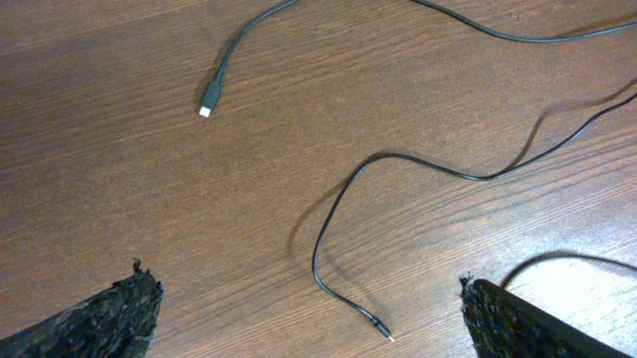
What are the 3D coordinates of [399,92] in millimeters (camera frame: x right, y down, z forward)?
(74, -80, 298)

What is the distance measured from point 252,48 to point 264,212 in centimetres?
14.7

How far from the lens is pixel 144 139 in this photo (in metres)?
0.27

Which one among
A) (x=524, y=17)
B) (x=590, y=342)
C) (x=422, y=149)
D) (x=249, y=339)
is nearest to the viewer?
(x=590, y=342)

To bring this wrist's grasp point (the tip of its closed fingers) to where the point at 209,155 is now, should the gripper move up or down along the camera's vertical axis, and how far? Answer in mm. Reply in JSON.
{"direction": "up", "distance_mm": 54}

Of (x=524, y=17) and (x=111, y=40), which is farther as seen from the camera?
(x=524, y=17)

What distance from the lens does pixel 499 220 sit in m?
0.29

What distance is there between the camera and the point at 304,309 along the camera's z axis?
10.60 inches

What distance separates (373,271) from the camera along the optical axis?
278mm

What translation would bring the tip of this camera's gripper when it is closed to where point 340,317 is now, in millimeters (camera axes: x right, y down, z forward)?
(19, 83, 176)

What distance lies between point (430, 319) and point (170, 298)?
0.22 metres

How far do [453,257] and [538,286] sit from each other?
0.281 feet

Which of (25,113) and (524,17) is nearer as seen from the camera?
(25,113)

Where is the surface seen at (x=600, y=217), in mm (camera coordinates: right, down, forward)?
(268, 36, 304)

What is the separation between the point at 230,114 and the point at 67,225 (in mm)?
159

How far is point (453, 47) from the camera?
0.31 metres

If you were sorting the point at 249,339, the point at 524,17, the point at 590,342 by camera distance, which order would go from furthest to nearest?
the point at 524,17, the point at 249,339, the point at 590,342

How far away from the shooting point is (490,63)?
1.017 ft

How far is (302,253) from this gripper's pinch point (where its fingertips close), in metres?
0.18

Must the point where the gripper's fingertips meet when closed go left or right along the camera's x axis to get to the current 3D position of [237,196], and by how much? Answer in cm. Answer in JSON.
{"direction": "left", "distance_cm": 6.8}

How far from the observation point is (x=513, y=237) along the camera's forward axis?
294 millimetres

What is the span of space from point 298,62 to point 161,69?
119 millimetres

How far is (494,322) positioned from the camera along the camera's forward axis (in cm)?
8.3

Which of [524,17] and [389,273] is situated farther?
[524,17]

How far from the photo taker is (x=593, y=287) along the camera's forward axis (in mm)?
296

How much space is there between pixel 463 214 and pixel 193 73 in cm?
27.1

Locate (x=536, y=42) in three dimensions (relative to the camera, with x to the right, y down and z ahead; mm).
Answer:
(216, -136, 317)
